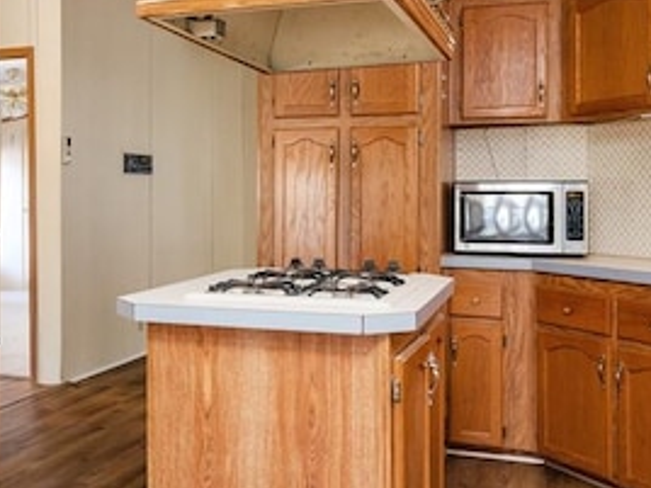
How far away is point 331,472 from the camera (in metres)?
1.93

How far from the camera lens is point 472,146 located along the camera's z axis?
14.1ft

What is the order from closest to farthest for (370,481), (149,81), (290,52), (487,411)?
(370,481) → (290,52) → (487,411) → (149,81)

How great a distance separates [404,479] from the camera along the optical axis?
198 cm

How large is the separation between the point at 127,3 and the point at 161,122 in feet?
2.99

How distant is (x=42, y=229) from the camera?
458 centimetres

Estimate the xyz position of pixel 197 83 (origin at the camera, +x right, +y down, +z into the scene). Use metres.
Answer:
(-1.05, -1.30, 6.33)

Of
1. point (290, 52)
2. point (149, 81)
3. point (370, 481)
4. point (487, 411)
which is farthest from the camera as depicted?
point (149, 81)

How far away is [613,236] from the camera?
162 inches

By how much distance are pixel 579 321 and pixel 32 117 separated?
321cm

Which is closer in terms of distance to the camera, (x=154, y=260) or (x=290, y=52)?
(x=290, y=52)

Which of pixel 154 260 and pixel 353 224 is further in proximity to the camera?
pixel 154 260

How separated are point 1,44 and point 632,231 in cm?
368

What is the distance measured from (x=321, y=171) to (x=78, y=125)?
5.59ft

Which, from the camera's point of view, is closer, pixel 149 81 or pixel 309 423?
pixel 309 423

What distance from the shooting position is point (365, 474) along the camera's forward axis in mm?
1903

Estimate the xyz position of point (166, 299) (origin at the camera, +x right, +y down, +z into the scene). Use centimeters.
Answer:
(-41, 14, 199)

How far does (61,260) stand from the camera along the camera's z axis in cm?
459

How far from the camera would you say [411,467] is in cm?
208

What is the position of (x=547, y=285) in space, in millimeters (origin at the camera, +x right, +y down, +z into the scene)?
(953, 174, 3638)

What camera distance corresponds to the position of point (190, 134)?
20.5 feet

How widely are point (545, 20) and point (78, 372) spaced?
3.32 meters

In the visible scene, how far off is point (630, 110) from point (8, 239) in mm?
7721
